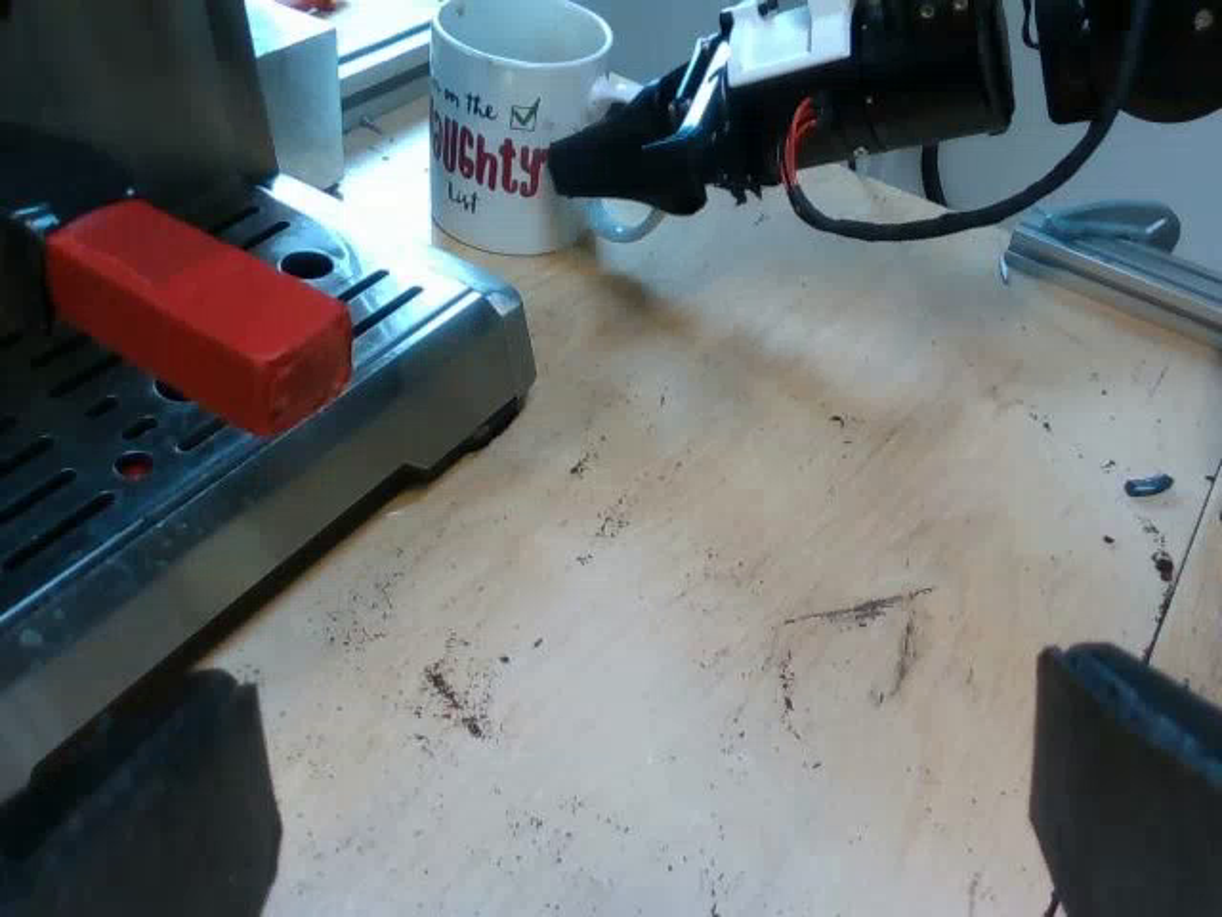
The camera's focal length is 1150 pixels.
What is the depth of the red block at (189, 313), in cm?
17.3
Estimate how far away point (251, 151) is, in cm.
45.9
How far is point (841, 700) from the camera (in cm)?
38.4
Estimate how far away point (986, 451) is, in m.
0.496
